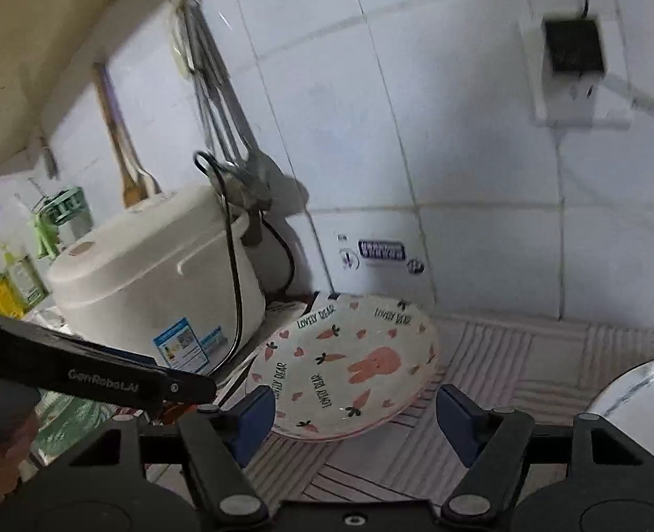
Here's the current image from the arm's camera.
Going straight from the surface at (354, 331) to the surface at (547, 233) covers 24 cm.
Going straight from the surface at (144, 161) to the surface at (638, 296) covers 78 cm.
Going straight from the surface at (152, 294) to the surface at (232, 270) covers 9 cm.
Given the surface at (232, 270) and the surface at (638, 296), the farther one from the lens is the surface at (232, 270).
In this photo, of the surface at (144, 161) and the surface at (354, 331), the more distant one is the surface at (144, 161).
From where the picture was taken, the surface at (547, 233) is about 33 cm away.
